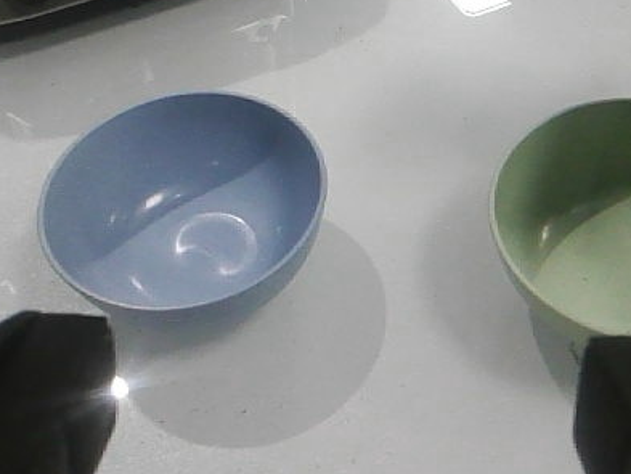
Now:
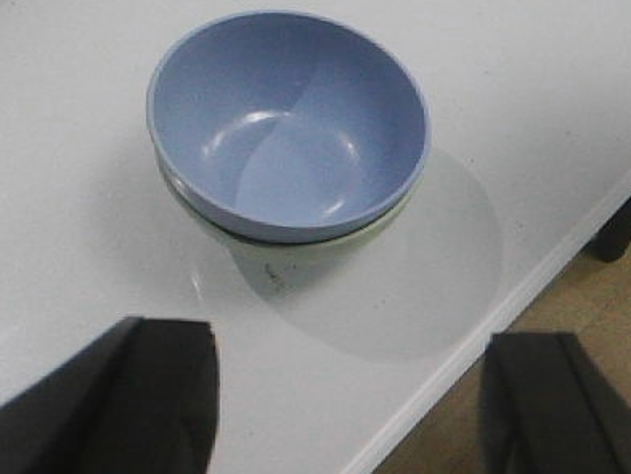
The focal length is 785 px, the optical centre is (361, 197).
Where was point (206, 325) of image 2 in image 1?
on the gripper
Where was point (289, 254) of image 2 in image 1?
hidden
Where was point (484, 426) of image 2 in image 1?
on the gripper
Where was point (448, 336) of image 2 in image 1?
out of view
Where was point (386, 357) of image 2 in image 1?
out of view
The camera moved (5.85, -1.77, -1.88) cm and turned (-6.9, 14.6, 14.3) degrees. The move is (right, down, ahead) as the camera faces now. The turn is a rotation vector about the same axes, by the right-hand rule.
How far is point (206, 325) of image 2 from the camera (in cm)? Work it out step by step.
In image 1: it moves with the camera, so can't triangulate
Estimated depth ≈ 11.2 cm
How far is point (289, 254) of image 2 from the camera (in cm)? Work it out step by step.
In image 1: hidden, so can't triangulate
Estimated depth ≈ 35.2 cm
